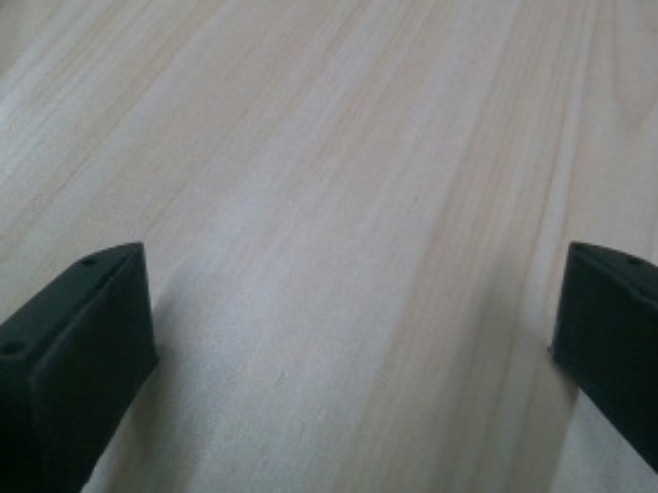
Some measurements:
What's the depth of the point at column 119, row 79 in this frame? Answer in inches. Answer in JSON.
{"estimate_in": 5.3}
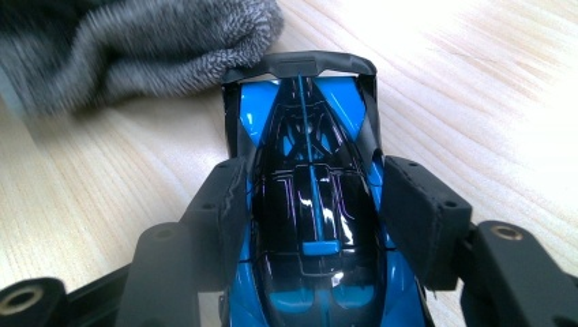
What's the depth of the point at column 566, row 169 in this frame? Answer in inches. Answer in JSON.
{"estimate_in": 5.5}
